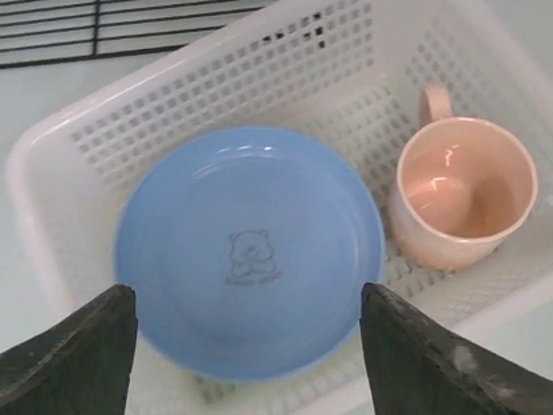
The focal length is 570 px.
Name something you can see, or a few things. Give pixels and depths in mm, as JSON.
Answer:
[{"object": "peach mug", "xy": [459, 196], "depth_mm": 453}]

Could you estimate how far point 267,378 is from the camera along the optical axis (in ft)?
1.256

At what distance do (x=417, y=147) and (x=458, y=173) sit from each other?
6.5 centimetres

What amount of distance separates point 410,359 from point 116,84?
35.4cm

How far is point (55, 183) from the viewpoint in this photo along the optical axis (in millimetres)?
407

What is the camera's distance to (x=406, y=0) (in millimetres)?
446

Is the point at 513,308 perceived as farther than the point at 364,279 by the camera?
No

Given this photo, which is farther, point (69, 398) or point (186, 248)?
point (186, 248)

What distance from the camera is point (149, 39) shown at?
54.4 cm

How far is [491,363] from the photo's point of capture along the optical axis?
0.307ft

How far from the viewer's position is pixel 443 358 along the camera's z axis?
93 millimetres

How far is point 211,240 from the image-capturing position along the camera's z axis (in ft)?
1.458

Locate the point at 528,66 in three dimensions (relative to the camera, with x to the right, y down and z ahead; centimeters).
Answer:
(16.6, -9.3, 38.8)

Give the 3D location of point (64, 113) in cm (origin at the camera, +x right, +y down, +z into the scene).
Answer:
(-15.2, -6.7, 40.2)

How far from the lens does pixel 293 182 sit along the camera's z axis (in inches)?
17.80

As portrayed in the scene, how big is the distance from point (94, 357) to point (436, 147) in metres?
0.348

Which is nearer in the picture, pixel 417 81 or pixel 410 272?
pixel 410 272
